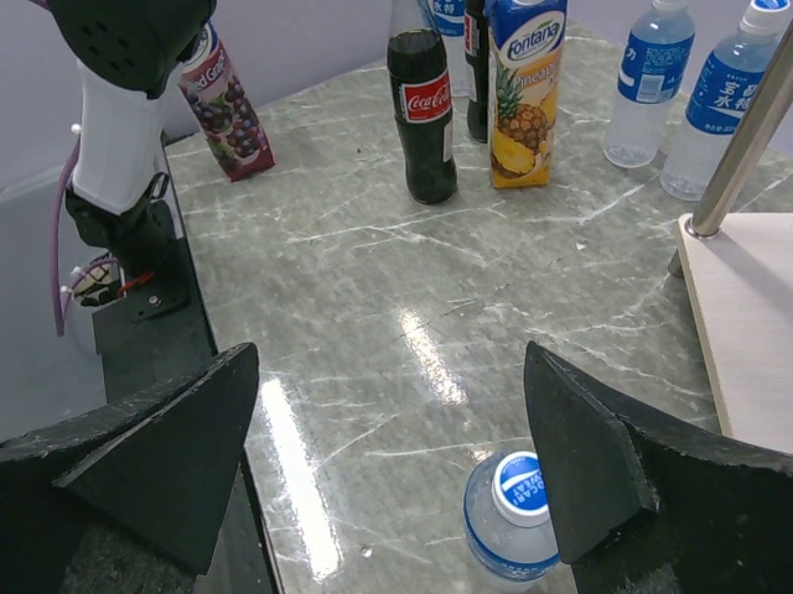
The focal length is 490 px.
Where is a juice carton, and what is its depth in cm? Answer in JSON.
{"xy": [527, 27], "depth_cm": 45.0}
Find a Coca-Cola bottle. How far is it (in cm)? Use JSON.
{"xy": [416, 55], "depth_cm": 46.4}
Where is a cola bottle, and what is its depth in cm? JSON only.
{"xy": [475, 37], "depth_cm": 55.4}
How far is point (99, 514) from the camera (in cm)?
7.4
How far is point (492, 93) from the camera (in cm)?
53.0
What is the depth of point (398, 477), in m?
0.436
